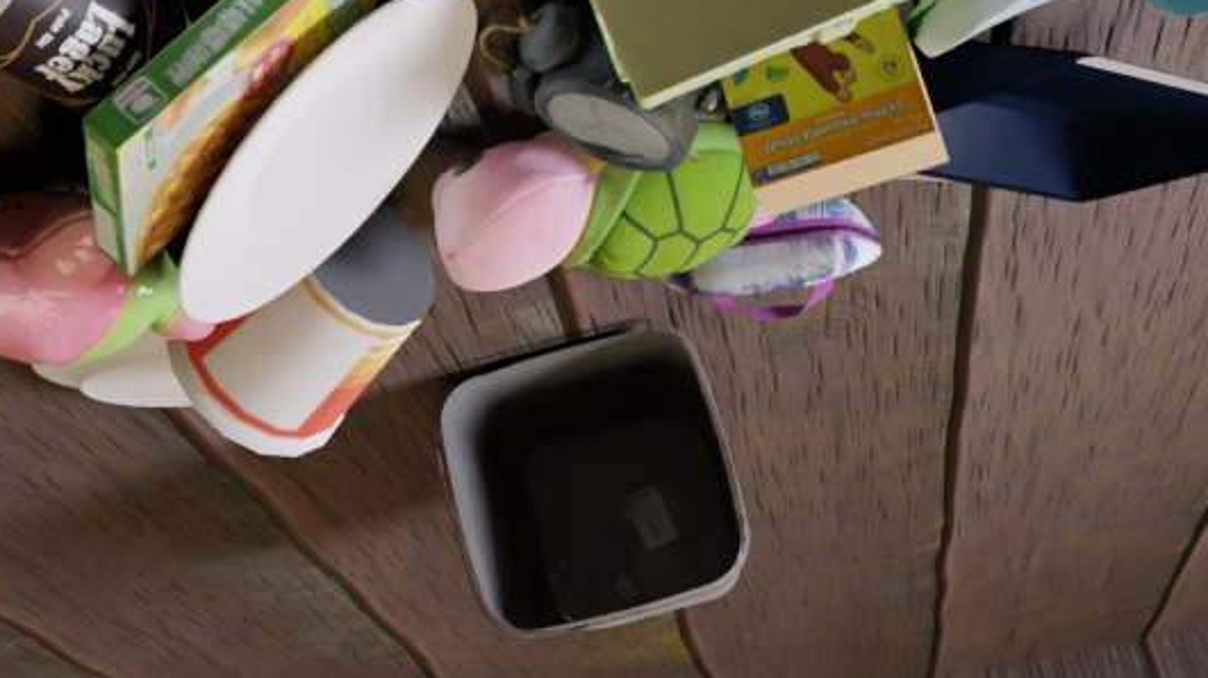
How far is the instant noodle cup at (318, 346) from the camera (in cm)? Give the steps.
Edge pixels: (199, 416), (434, 263)
Actual span ≈ 16.4 cm
Span in pixels = √((434 - 199)² + (416 - 263)²) = 280 px
Focal length ≈ 2090 px
Depth = focal length · actual span / span in pixels = 2090 · 16.4 / 280 = 122.4 cm
